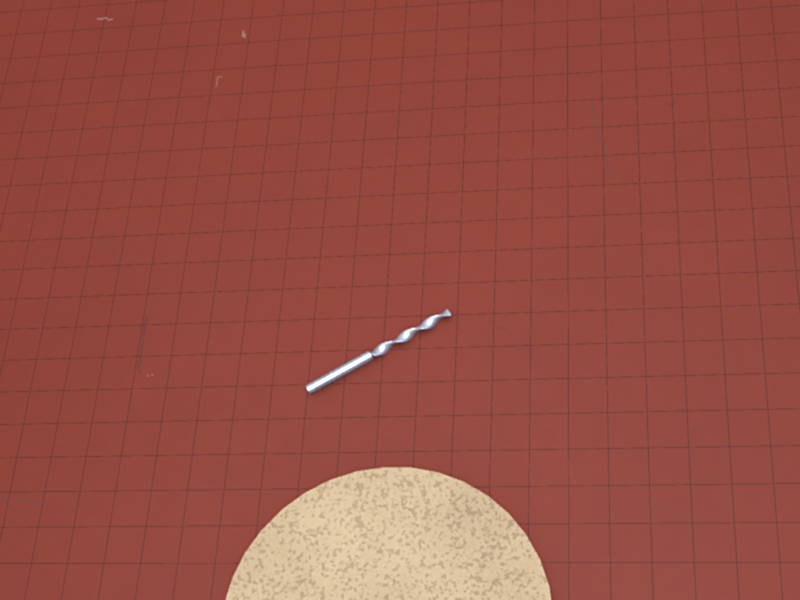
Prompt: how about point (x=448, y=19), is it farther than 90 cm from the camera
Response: No

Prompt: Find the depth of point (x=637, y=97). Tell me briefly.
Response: The scene depth at point (x=637, y=97) is 48.7 cm.

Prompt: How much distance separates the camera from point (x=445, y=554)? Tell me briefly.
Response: Looking through the camera, point (x=445, y=554) is about 41.4 cm away.

